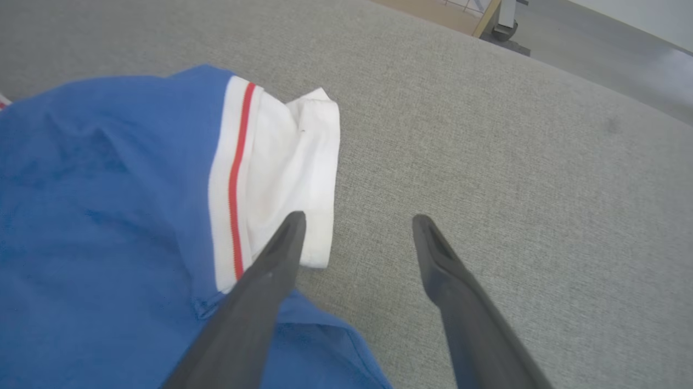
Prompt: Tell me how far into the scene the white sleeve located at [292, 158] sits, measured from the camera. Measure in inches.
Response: approximately 6.6 in

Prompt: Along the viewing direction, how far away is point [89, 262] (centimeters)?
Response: approximately 14.4 cm

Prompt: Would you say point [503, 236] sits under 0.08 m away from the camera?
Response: no

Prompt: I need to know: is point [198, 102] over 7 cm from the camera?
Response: yes

